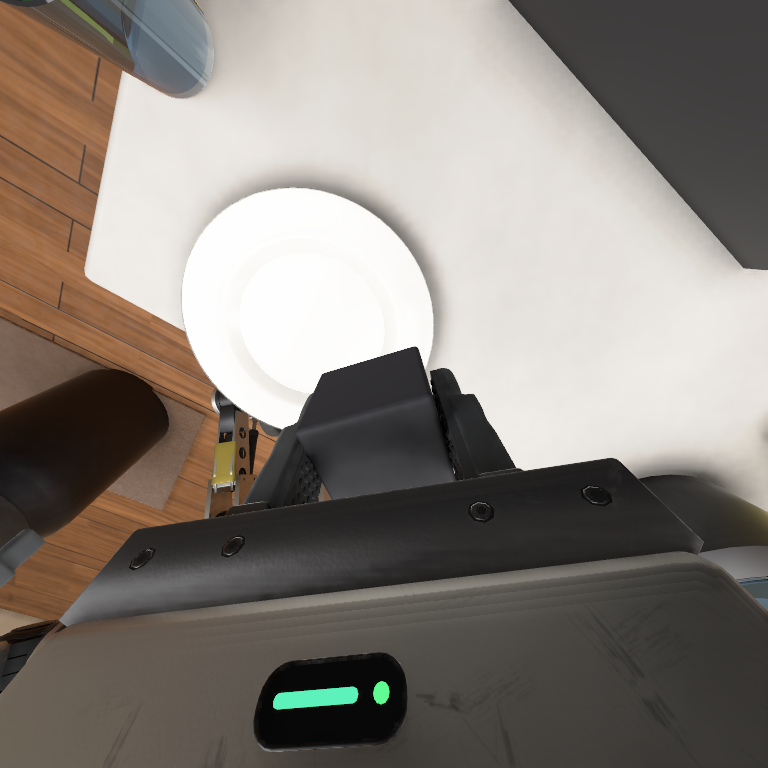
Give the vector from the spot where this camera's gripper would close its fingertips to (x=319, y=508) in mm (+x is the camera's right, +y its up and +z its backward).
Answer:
(-13, -21, 88)

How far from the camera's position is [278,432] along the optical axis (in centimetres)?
126.6

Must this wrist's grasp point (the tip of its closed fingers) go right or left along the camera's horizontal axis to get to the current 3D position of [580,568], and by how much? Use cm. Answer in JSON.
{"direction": "right", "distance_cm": 3.0}

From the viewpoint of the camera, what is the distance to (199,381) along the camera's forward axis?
1365mm

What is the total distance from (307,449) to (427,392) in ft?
0.155

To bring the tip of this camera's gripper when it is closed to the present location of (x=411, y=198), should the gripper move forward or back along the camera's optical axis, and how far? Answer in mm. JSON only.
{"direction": "forward", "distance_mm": 97}

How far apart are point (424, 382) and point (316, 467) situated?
0.051 metres

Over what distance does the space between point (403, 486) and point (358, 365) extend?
0.058 meters

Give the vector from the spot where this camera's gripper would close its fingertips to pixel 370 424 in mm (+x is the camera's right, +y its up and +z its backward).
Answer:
(-3, -7, 52)

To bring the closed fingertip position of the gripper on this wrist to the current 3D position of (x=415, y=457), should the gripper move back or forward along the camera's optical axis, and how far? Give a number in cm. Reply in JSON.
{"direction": "back", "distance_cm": 4.6}

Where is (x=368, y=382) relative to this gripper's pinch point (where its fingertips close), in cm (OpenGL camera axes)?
(-0.5, 0.7, 3.4)

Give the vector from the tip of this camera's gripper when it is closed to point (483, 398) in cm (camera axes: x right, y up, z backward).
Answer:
(11.5, -1.0, -18.4)

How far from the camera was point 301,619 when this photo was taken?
0.045m

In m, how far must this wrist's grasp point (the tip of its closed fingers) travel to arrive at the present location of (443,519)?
0.100

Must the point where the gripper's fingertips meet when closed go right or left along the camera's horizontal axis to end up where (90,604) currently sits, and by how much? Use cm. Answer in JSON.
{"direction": "left", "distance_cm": 5.4}

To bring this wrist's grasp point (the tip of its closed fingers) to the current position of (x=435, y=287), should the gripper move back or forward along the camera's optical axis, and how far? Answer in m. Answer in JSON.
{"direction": "forward", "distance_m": 0.130}

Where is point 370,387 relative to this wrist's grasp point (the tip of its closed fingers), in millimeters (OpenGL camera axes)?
(-4, 5, 39)

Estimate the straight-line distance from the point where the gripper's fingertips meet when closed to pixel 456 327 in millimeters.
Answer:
177

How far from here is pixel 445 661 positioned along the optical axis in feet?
0.121

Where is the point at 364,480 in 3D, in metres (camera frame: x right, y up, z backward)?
(-0.007, -0.037, -0.112)
